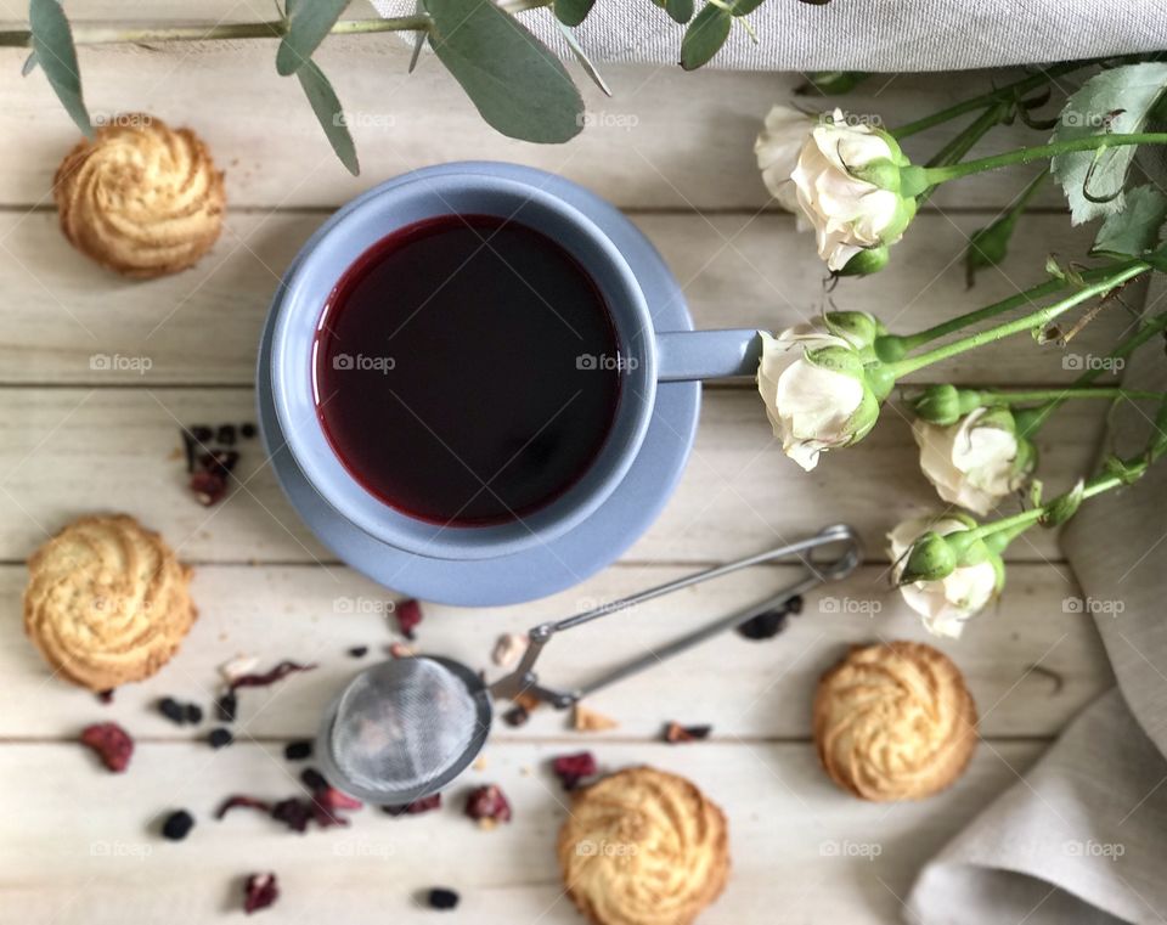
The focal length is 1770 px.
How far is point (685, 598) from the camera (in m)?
0.513
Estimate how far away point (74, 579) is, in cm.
49.7
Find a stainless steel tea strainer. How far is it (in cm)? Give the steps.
Pixel: (456, 704)
Endpoints: (321, 762), (857, 543)
Apparent size = √((857 − 321)² + (762 − 543)²) = 579 px
Actual size ≈ 16.5 cm
Depth = focal length × actual size / apparent size = 1770 × 16.5 / 579 = 50.4 cm
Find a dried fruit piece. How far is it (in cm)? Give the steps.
Pixel: (270, 675)
Endpoints: (231, 686), (314, 663)
Apparent size = √((314 − 231)² + (686 − 663)²) = 86 px
Actual size ≈ 2.5 cm
Depth = focal length × actual size / apparent size = 1770 × 2.5 / 86 = 51.5 cm
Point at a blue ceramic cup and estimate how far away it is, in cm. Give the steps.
Pixel: (570, 236)
Endpoints: (271, 345), (756, 364)
Apparent size = √((756 − 271)² + (364 − 345)²) = 485 px
Actual size ≈ 11.9 cm
Depth = focal length × actual size / apparent size = 1770 × 11.9 / 485 = 43.4 cm
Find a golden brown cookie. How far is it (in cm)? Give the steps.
Pixel: (107, 602)
Endpoints: (99, 517), (116, 686)
Apparent size = √((116 − 99)² + (686 − 517)²) = 170 px
Actual size ≈ 4.8 cm
Depth = focal length × actual size / apparent size = 1770 × 4.8 / 170 = 50.0 cm
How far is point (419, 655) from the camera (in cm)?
51.0
